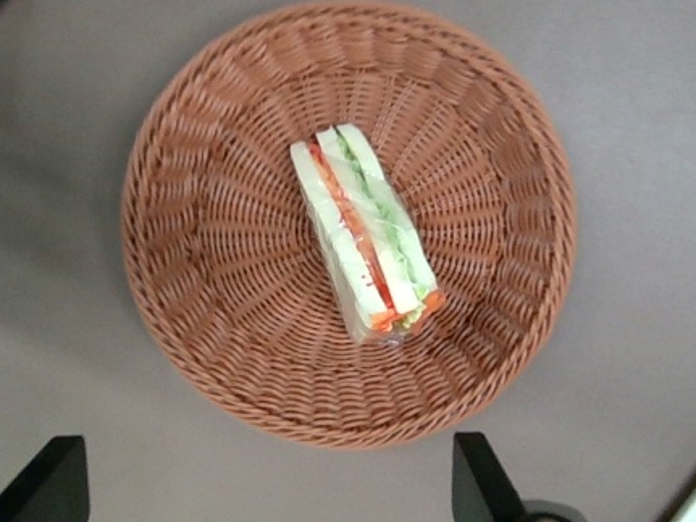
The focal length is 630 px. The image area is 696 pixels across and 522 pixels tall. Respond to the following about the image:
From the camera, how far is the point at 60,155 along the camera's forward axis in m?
0.449

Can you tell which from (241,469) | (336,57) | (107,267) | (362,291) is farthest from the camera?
(241,469)

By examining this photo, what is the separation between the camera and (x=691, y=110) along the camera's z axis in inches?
16.85

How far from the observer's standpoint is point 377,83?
419 mm

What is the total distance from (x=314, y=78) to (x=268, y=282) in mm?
146

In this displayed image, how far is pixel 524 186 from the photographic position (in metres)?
0.413

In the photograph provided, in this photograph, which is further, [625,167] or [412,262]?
[625,167]

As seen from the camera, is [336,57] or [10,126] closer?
[336,57]

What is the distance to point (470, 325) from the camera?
1.490 feet

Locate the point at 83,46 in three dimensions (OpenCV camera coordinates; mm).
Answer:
(-185, -150, 429)

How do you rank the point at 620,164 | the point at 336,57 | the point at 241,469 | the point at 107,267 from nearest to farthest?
the point at 336,57, the point at 620,164, the point at 107,267, the point at 241,469

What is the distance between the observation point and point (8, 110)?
442mm

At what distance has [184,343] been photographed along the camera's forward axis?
0.426 m

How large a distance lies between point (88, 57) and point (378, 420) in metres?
0.325

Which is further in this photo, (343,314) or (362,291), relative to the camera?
(343,314)

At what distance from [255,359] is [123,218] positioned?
0.137 meters

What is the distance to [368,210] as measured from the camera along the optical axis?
36.4cm

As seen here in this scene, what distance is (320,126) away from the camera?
0.427 metres

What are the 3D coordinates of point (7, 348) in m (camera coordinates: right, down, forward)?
(-0.265, 0.068, 0.488)

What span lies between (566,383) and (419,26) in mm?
288

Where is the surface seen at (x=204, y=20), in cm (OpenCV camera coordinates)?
(-9.9, -16.5, 42.3)

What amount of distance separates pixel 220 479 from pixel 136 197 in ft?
0.806

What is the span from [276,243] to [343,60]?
133 mm
